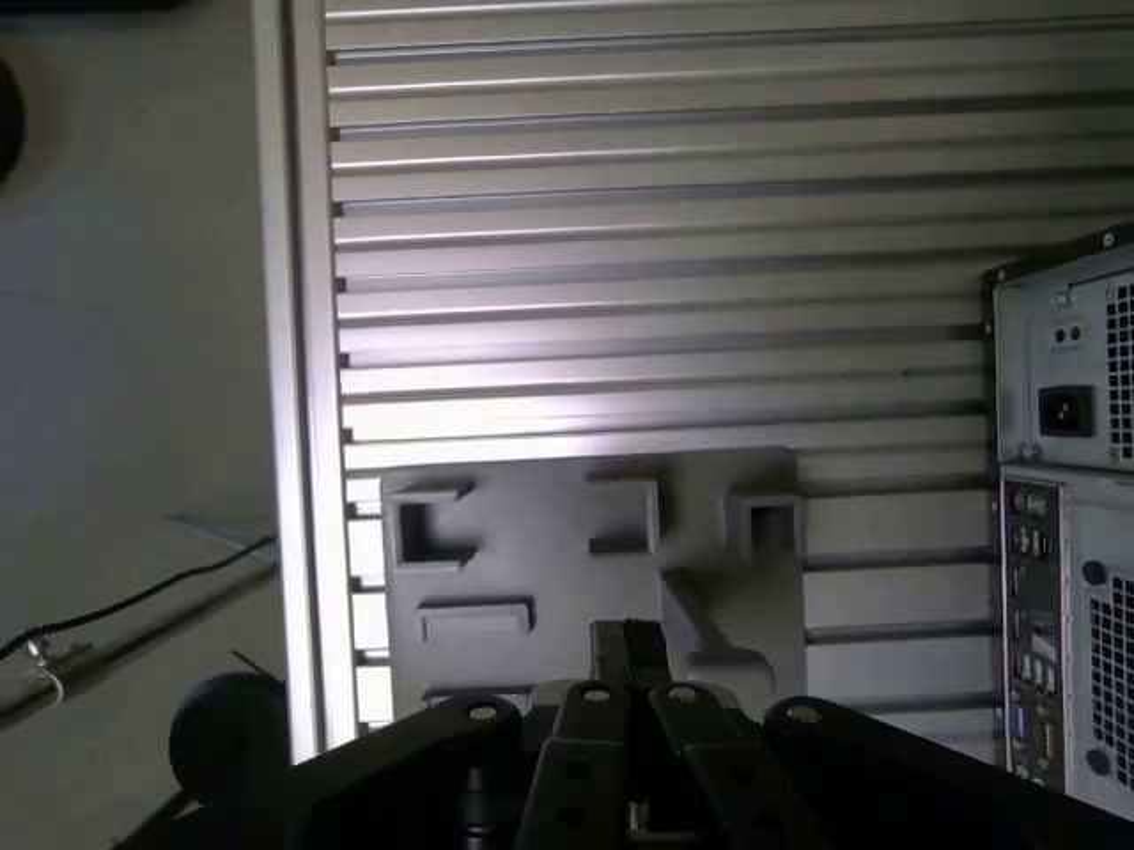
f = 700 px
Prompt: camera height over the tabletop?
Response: 369 millimeters

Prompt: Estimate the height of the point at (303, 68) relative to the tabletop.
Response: 0 millimeters

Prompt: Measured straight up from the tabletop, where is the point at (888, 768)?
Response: 270 millimeters

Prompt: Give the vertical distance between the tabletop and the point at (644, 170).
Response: 0 millimeters

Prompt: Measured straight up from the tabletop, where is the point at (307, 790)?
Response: 281 millimeters

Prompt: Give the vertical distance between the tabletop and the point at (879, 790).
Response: 269 millimeters

